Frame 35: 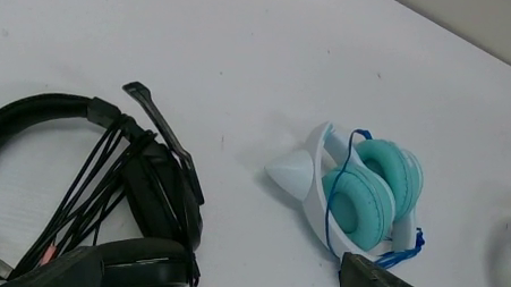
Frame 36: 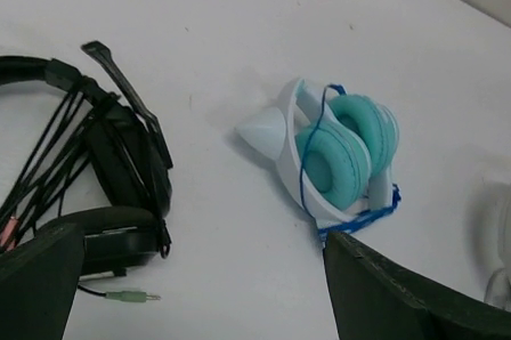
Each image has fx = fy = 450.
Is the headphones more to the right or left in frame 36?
Left
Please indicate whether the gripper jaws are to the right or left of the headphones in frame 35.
Left
